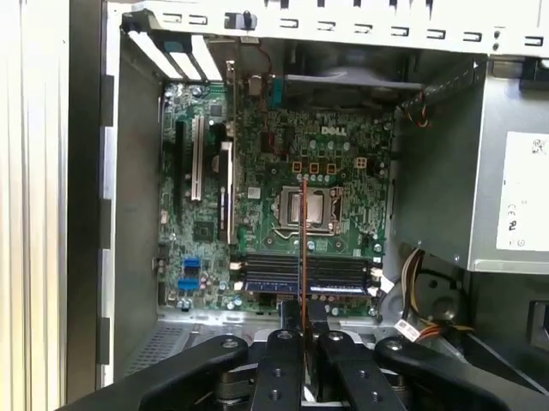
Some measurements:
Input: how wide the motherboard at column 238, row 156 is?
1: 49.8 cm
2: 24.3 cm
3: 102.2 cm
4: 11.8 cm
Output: 2
